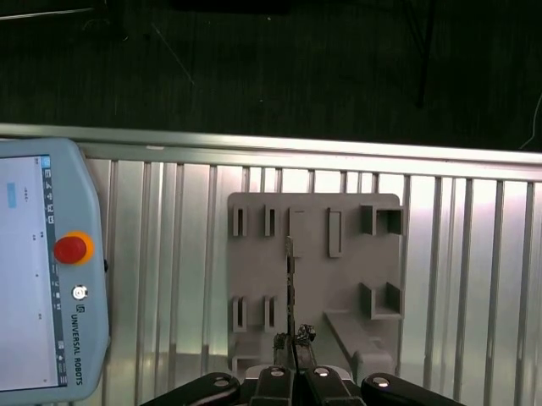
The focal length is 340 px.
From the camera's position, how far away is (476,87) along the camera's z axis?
48.20 inches

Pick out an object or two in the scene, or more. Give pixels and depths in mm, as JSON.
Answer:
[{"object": "slatted metal bench", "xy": [474, 280], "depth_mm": 415}, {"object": "teach pendant", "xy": [42, 280], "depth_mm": 369}, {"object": "grey holder", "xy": [326, 283], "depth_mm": 404}]

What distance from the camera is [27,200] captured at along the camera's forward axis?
14.37 inches

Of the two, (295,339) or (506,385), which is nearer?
(295,339)

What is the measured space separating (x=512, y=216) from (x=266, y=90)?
950mm

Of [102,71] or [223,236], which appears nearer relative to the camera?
[223,236]

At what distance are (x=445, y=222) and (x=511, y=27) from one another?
1.267 m

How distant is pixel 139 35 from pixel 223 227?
109.1 centimetres

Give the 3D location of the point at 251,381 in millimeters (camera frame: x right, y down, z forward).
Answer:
(-7, 57, 109)

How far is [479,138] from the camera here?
122.1 centimetres

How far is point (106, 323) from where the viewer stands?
1.224 ft

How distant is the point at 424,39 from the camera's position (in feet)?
3.588

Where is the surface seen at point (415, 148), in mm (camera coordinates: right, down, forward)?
(178, -72, 411)

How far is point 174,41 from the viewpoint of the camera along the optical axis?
3.897 ft

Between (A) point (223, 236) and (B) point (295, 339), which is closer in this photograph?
(B) point (295, 339)

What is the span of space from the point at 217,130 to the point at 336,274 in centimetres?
91.1

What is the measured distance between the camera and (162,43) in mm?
1187

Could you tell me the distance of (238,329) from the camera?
1.240 ft
